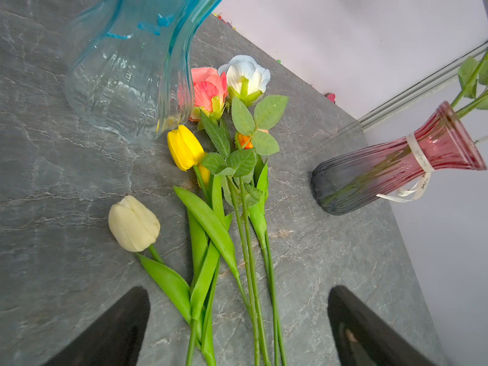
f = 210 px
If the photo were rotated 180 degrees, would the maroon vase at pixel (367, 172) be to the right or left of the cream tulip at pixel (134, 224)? left
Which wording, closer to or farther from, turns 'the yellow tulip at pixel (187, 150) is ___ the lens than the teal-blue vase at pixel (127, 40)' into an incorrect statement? closer to
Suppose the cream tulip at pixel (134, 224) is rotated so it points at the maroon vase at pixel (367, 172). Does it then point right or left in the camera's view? right
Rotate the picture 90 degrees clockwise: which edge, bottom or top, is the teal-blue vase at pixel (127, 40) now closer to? top
